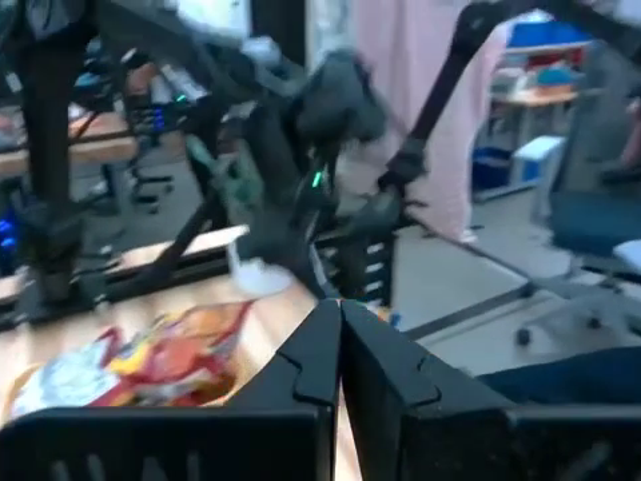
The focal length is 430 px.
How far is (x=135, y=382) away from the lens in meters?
0.359

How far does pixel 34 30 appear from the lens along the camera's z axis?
42.5 centimetres

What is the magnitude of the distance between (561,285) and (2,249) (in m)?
2.730

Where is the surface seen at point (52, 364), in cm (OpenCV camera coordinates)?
(-23.8, 11.0, 36.6)

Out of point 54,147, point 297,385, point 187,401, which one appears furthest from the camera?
point 54,147

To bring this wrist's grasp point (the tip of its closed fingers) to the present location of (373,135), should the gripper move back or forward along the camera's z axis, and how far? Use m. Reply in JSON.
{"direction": "forward", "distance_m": 0.279}

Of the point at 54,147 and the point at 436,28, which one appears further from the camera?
the point at 436,28

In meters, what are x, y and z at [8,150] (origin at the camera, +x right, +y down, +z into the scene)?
(-1.324, -0.383, 1.749)

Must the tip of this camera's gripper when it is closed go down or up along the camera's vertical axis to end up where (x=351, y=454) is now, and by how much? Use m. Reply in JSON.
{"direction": "down", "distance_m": 0.192}

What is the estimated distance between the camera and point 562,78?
3486 mm

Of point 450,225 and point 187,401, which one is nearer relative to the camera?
point 187,401

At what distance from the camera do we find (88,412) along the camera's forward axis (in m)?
0.034

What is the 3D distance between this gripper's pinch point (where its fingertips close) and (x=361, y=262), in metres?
0.773

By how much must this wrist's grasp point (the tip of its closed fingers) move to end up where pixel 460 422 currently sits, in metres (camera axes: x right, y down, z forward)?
(0.010, -0.002, -0.065)

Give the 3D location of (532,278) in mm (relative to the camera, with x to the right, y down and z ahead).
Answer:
(1177, 213, 2470)

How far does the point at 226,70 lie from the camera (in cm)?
39.7

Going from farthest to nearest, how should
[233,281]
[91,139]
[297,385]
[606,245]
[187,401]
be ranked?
[91,139]
[606,245]
[233,281]
[187,401]
[297,385]

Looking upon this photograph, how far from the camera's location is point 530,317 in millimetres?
2212

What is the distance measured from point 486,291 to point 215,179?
213.9 cm

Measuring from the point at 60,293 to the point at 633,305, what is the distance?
6.855 ft

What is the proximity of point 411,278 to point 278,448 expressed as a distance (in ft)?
8.695

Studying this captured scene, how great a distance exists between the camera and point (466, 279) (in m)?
2.585

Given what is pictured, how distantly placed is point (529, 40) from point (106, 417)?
160.72 inches

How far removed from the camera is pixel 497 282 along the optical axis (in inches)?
99.99

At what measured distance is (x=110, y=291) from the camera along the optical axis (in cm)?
67.4

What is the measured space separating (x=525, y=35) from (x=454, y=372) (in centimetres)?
402.5

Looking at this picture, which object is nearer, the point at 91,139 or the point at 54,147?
the point at 54,147
